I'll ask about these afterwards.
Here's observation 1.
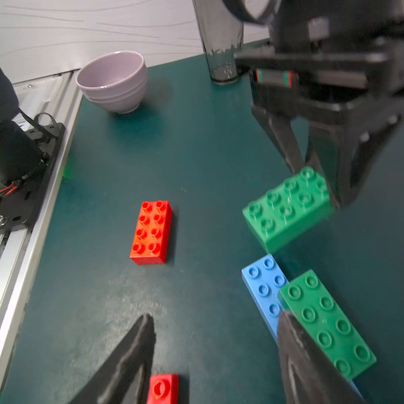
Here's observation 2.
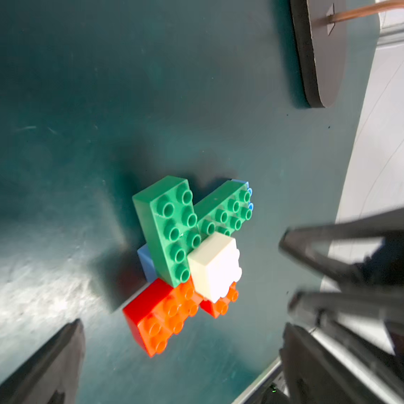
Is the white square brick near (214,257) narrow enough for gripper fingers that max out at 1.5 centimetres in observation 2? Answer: no
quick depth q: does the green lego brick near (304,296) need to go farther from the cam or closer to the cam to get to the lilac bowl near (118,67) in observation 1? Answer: farther
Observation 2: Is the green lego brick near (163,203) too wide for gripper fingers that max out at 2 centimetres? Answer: yes
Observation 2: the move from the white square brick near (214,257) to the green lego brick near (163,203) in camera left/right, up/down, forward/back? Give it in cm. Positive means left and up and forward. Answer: [3, 3, -2]
